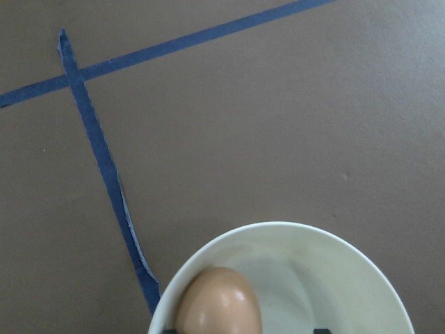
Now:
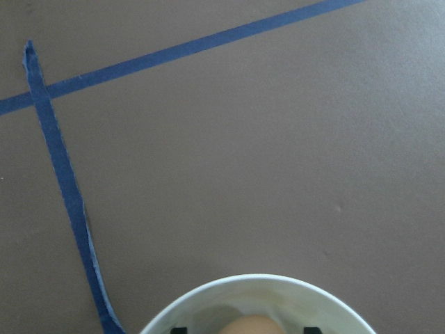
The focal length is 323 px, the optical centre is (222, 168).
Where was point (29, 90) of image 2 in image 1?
[64, 73]
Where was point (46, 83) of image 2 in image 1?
[80, 66]
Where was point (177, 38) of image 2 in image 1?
[196, 26]
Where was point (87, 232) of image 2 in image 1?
[122, 197]
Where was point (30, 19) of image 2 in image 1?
[62, 10]
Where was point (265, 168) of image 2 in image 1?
[278, 141]
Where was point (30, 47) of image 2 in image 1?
[63, 35]
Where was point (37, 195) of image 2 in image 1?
[76, 165]
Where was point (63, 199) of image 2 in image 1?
[99, 168]
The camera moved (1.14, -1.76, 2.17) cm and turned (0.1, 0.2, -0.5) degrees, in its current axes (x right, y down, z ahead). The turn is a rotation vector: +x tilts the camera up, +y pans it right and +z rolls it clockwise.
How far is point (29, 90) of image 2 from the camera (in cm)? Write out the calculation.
Match in image 1: (64, 73)
Lens distortion: small
Without the rotation = (64, 73) rotated by (-0.1, -0.2, 0.5) degrees = (64, 72)
Disparity in x = 64 - 29 = 35 px
Pixels from centre = 64 - 222 = -158 px
Depth = (focal length * move right - pixels from centre * move ahead) / disparity = (323 * 1.14 - (-158) * 2.17) / 35 = (368.22 - (-342.86)) / 35 = 711.08 / 35 = 20.3 cm
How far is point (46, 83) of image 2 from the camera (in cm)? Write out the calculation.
Match in image 1: (80, 66)
Lens distortion: small
Without the rotation = (80, 66) rotated by (-0.1, -0.2, 0.5) degrees = (80, 65)
Disparity in x = 80 - 46 = 34 px
Pixels from centre = 80 - 222 = -142 px
Depth = (focal length * move right - pixels from centre * move ahead) / disparity = (323 * 1.14 - (-142) * 2.17) / 34 = (368.22 - (-308.14)) / 34 = 676.36 / 34 = 19.9 cm
